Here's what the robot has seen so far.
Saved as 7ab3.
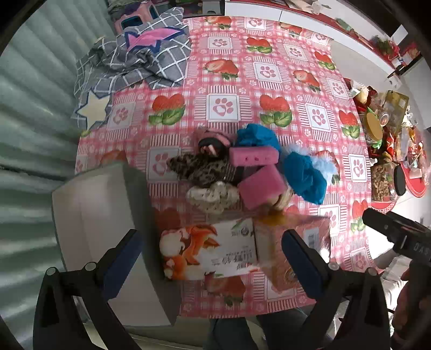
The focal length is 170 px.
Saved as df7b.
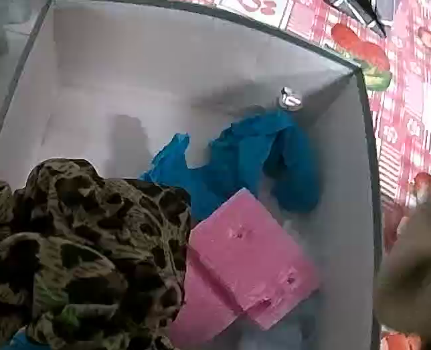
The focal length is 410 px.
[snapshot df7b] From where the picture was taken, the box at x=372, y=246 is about 22cm away.
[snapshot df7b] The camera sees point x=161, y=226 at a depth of 12cm.
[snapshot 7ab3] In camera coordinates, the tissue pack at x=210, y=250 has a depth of 24cm.
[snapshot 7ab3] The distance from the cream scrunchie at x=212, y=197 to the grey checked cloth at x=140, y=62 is 37cm.
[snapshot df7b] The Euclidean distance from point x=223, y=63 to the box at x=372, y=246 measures 16cm.
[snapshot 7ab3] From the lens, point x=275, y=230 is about 17cm away.
